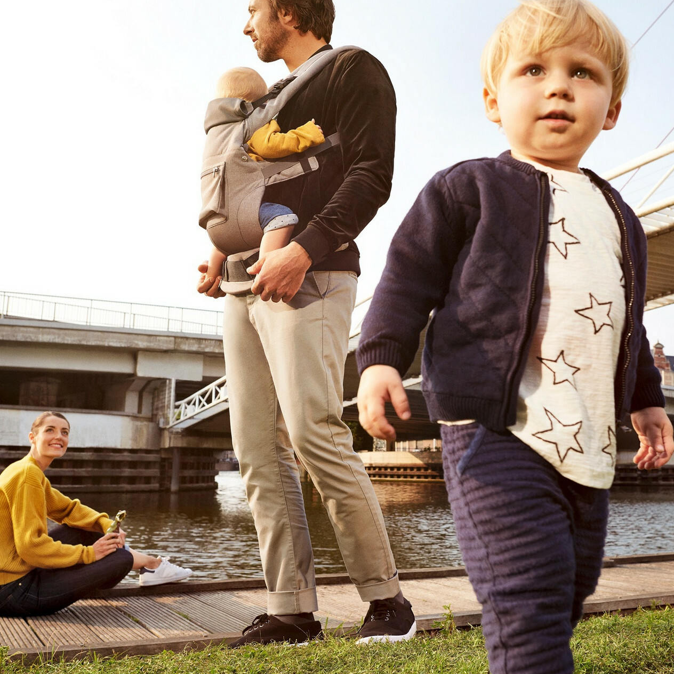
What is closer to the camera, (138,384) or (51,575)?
(51,575)

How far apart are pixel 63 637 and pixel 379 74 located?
8.14 ft

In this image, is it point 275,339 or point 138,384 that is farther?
point 138,384

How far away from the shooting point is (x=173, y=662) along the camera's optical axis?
7.31 feet

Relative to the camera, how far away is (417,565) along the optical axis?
8232 mm

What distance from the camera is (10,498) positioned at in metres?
3.24

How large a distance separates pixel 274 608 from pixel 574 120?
1955 mm

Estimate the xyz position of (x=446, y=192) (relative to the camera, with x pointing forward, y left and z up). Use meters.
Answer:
(1.51, -0.23, 0.31)

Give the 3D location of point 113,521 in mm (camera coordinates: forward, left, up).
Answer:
(3736, 1182, -978)

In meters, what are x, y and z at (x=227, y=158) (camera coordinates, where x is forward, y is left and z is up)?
(2.44, 0.38, 0.62)

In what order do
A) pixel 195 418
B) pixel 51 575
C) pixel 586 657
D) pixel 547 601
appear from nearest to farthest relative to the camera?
pixel 547 601 → pixel 586 657 → pixel 51 575 → pixel 195 418

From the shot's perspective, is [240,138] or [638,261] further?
[240,138]

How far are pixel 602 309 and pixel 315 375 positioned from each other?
1.17 metres

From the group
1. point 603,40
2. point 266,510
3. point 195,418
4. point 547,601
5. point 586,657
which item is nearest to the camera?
point 547,601

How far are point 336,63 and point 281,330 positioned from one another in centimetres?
100

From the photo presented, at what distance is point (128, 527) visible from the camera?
12.0 metres

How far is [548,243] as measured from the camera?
142 cm

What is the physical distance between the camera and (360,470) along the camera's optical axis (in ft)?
8.11

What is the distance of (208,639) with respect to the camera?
2.66 m

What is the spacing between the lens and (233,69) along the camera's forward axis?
263 cm

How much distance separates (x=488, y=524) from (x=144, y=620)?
2.32m

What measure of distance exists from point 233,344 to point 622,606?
8.30ft

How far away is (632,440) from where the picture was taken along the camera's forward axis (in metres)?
34.0
